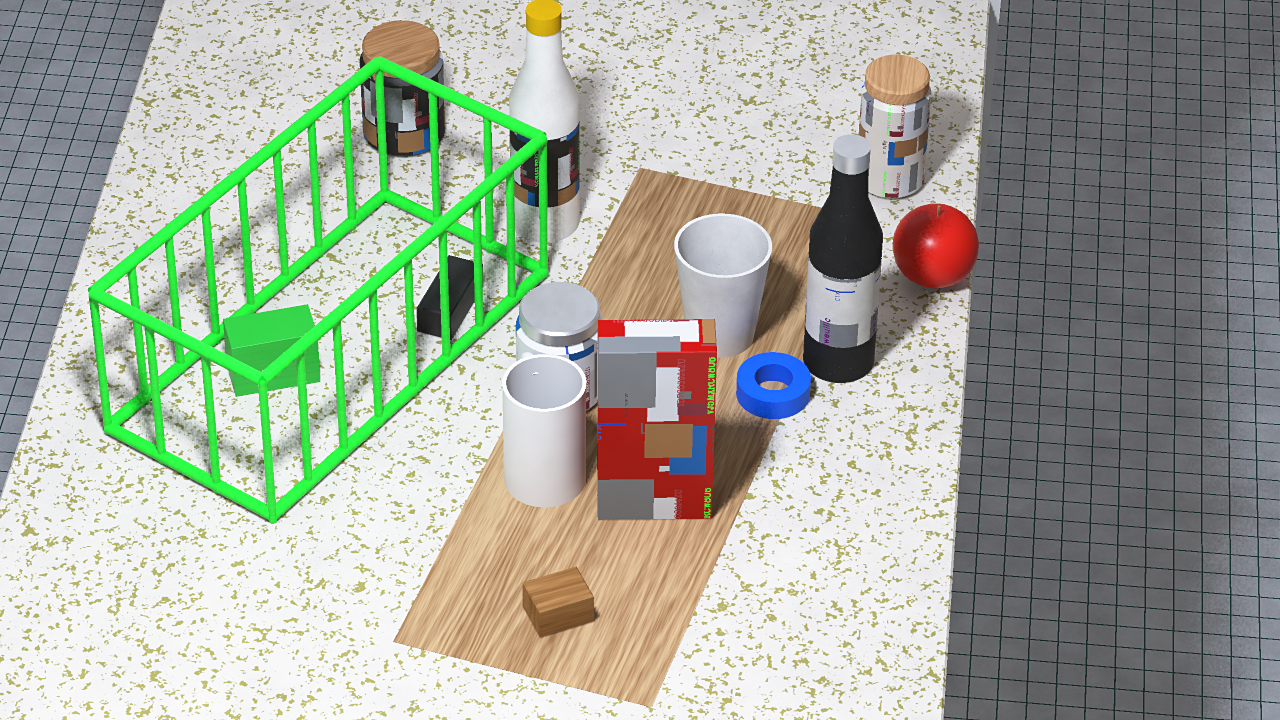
Tell me how far into the scene the bottle near (551, 114) sits, measured from the camera. A rough figure will do.
=> 3.2m
Would you say pixel (499, 604) or pixel (87, 67) is farther from the camera?
=> Pixel (87, 67)
Along the viewing direction, how far away is the cup near (723, 276)? A rough figure will do.
=> 3.1m
Depth of pixel (676, 413) from the viewer? A rough figure will do.
=> 3.0m
